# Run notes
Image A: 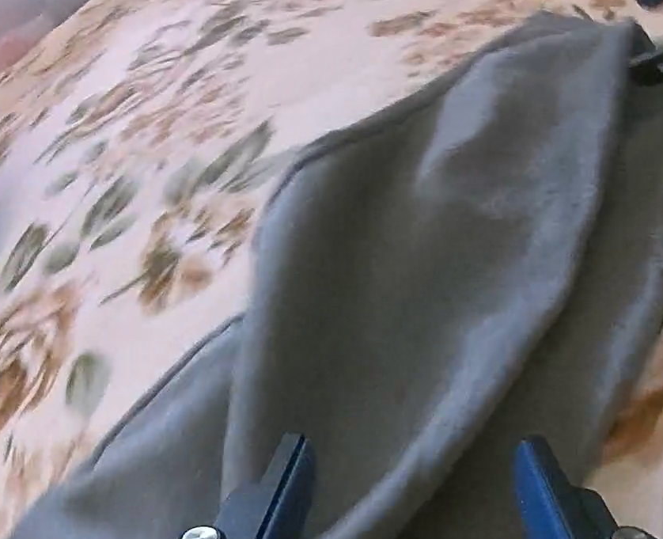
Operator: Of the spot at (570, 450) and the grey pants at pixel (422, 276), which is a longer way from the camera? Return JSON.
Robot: {"value": "grey pants at pixel (422, 276)"}
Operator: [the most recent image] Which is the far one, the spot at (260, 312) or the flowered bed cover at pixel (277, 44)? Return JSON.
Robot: {"value": "flowered bed cover at pixel (277, 44)"}
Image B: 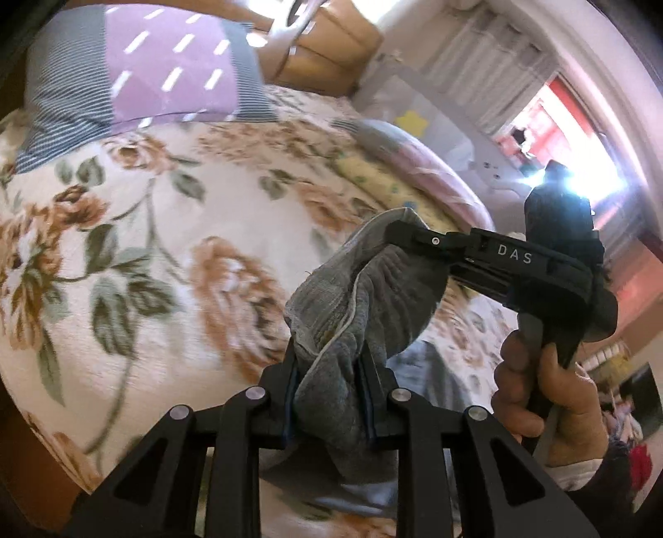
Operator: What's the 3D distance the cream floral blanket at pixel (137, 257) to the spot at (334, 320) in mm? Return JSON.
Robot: {"value_mm": 209}
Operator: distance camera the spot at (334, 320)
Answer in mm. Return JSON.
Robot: {"value_mm": 119}
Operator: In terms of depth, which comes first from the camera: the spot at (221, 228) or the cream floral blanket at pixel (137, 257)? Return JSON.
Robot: {"value": "cream floral blanket at pixel (137, 257)"}
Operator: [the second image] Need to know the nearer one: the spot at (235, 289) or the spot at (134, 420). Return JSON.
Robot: {"value": "spot at (134, 420)"}
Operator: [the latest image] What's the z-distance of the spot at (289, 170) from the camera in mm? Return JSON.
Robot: {"value_mm": 466}
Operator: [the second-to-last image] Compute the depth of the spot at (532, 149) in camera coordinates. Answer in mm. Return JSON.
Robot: {"value_mm": 227}
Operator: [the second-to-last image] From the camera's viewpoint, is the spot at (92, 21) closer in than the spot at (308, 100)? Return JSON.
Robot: {"value": false}
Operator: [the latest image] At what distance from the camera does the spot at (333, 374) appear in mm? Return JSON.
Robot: {"value_mm": 93}
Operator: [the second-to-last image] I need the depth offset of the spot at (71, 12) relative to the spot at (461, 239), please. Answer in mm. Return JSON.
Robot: {"value_mm": 1022}
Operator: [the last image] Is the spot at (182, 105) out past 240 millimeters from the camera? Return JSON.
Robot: {"value": true}
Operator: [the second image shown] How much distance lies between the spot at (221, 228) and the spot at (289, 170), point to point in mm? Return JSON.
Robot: {"value_mm": 238}
